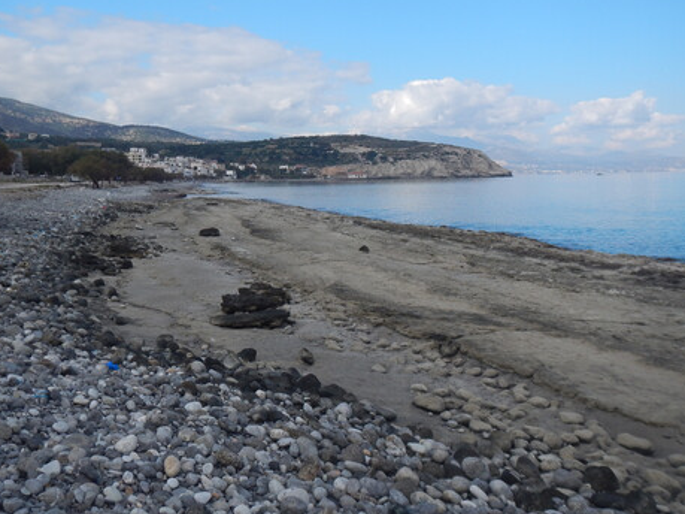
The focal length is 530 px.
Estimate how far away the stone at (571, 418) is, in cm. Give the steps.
Opposite edges: (558, 415), (585, 420)
Real size ≈ 37.3 cm
Apparent size = √((585 - 558)² + (420 - 415)²) = 27 px
Depth = focal length · real size / apparent size = 530 · 37.3 / 27 = 732.2 cm
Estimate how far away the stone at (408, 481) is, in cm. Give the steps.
Opposite edges: (395, 473), (418, 488)
Real size ≈ 25.4 cm
Apparent size = √((418 - 395)² + (488 - 473)²) = 27 px
Depth = focal length · real size / apparent size = 530 · 25.4 / 27 = 498.6 cm
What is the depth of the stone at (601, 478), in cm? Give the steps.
Opposite edges: (583, 480), (618, 480)
Real size ≈ 36.5 cm
Apparent size = 618 - 583 = 35 px
Depth = focal length · real size / apparent size = 530 · 36.5 / 35 = 552.7 cm
